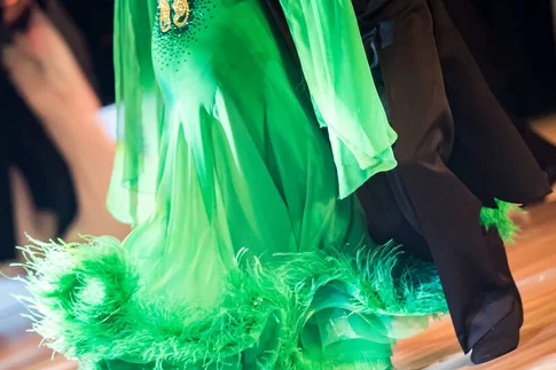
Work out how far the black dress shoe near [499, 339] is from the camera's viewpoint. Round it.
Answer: 2.6 m.
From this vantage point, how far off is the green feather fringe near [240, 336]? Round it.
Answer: 2.5 m.
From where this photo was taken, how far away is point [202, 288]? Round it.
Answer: 2.6 m.
